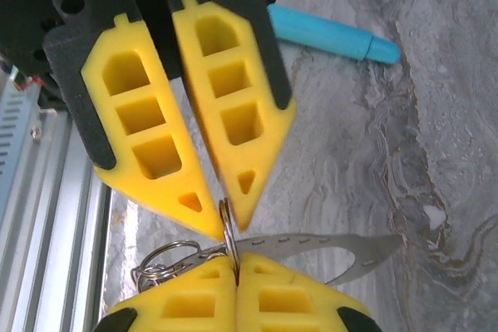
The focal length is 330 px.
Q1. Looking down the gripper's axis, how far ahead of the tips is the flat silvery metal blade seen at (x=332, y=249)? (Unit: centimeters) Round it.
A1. Approximately 14 cm.

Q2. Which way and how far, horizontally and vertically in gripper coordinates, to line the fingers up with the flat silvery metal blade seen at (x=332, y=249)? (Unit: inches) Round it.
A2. Right 3 in; down 5 in.

